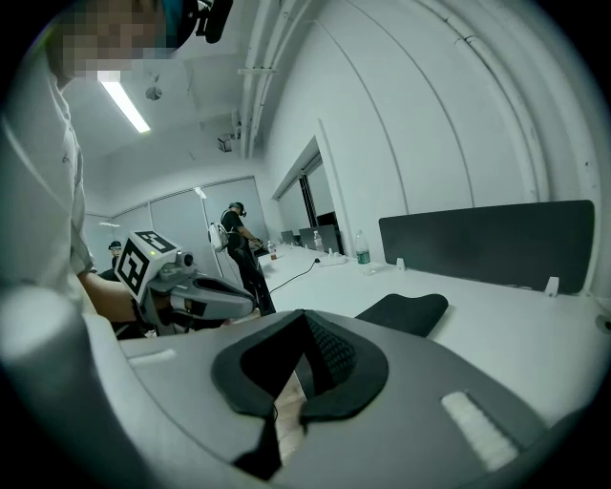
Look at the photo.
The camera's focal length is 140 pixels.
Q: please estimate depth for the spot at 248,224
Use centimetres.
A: around 282.1 centimetres
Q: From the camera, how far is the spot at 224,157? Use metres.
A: around 2.514 metres
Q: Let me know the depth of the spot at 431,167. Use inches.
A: around 17.2 inches
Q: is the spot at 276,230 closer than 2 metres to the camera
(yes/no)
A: no
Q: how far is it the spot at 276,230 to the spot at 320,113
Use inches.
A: around 92.6 inches
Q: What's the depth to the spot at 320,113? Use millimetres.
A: around 889 millimetres
